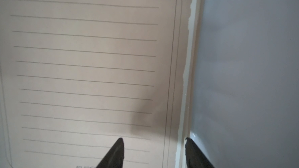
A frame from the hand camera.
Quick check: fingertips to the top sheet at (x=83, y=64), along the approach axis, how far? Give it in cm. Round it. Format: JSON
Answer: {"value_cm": 3}
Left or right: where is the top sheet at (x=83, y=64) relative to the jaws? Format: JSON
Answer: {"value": "left"}
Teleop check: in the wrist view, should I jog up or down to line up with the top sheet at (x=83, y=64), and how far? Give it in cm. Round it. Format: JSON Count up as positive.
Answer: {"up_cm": 5}
